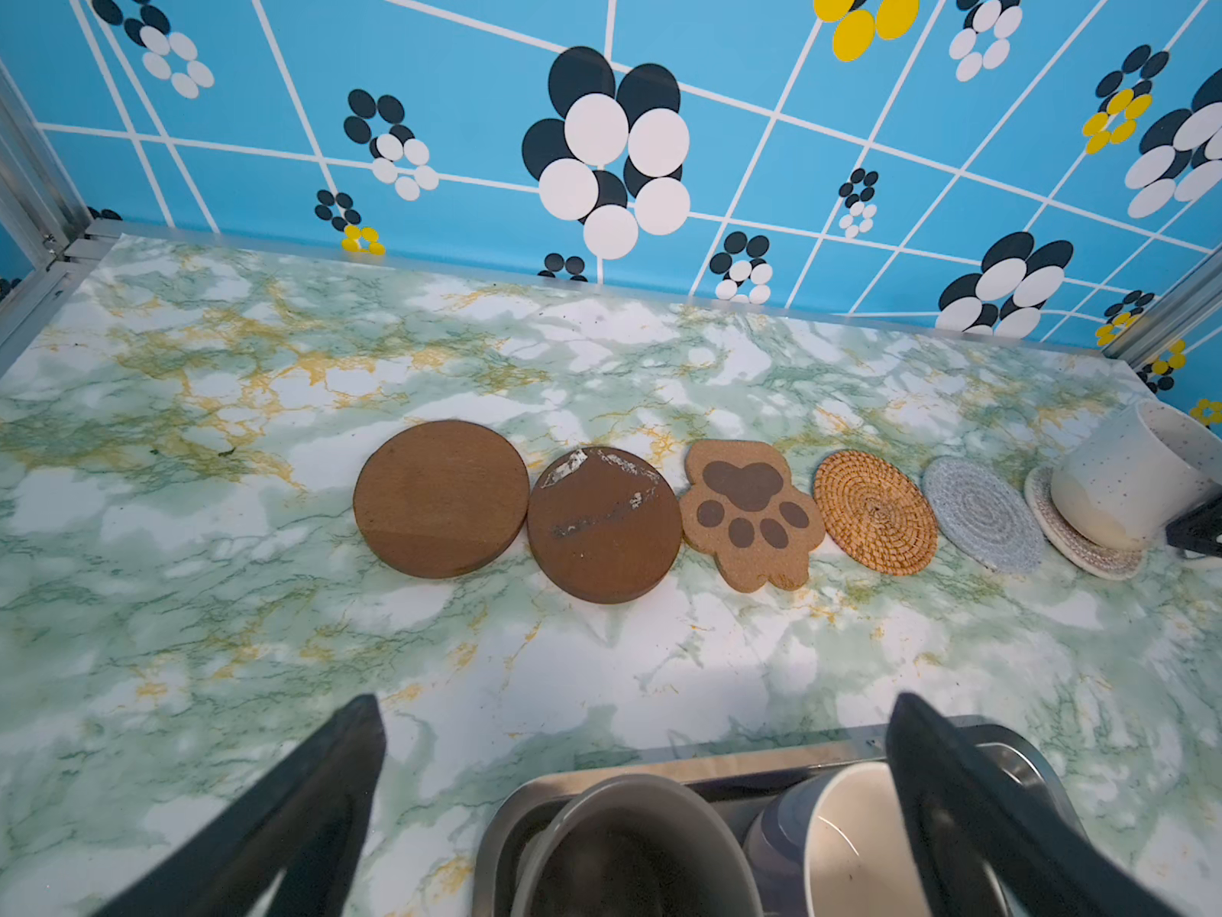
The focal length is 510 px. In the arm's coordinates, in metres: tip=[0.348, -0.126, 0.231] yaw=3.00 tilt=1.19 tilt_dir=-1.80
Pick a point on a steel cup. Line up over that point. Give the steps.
Steel cup: at (622, 849)
Spot straight below the gripper: (530, 837)
Gap right in the image ≈ 0.044 m
Gap up in the image ≈ -0.005 m
Image right, in the arm's axes = (cos(yaw), sin(yaw)) = (cos(3.00), sin(3.00)) = (-0.990, 0.141)
Image up, in the arm's axes = (-sin(yaw), cos(yaw)) = (-0.141, -0.990)
Move = gap right × image right + gap up × image up = 0.044 × (-0.990, 0.141) + (-0.005) × (-0.141, -0.990) = (-0.043, 0.011) m
New position = tip + move = (0.348, -0.126) + (-0.043, 0.011) = (0.305, -0.115) m
Distance to move = √((-0.043)² + 0.011²) = 0.044 m
Lined up before moving (within 0.02 m)? 0.044 ≥ 0.02, so no
